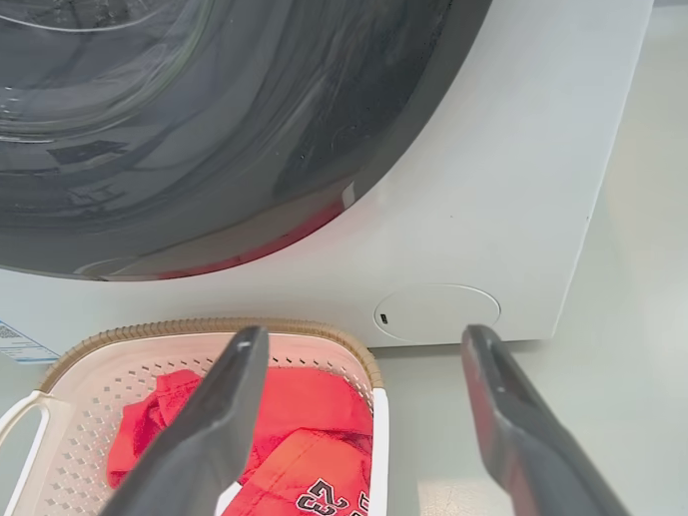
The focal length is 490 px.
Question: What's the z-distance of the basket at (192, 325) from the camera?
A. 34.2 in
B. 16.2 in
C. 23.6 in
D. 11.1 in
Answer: B

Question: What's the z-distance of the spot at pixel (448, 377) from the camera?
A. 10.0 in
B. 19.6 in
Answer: B

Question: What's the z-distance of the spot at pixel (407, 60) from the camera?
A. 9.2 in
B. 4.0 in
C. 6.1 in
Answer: A

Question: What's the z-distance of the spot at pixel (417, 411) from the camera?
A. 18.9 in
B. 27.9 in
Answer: A

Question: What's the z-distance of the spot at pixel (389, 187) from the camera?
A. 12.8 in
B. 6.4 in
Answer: A

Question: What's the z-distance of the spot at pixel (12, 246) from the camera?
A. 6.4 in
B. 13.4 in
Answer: B

